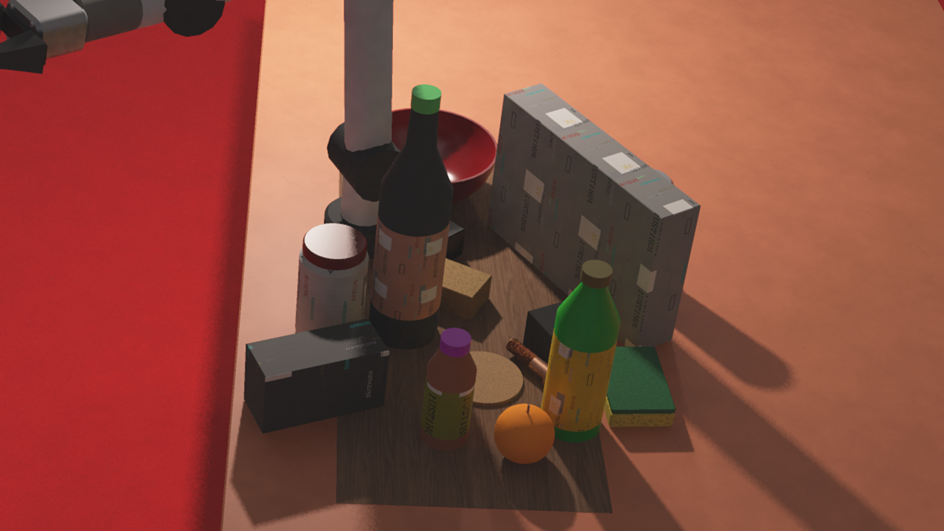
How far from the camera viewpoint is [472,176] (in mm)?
2106

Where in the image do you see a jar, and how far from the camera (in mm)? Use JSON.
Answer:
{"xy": [331, 277], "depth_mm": 1861}

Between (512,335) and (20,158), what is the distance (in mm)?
1645

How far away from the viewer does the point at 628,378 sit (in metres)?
1.899

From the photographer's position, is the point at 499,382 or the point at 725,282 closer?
the point at 499,382

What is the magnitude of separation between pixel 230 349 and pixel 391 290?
43.46 inches

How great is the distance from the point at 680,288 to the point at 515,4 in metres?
0.786

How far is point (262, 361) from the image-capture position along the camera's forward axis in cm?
178.1

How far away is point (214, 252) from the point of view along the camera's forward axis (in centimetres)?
316.1

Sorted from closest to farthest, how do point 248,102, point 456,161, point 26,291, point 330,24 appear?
point 456,161 → point 330,24 → point 26,291 → point 248,102

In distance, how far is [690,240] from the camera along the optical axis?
191.7cm

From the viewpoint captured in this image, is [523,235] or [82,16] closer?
[82,16]

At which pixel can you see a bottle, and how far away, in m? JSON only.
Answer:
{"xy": [582, 356], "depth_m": 1.778}

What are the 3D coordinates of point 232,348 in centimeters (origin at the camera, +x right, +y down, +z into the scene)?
(-39.4, 13.7, 295.3)

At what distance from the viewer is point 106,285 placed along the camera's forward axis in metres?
3.054

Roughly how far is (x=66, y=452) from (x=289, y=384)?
40.93 inches

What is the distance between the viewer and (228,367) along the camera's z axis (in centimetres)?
291.2

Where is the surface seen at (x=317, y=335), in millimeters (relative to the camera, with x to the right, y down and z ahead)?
(-157, 71, 1824)

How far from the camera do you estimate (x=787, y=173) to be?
7.582 feet
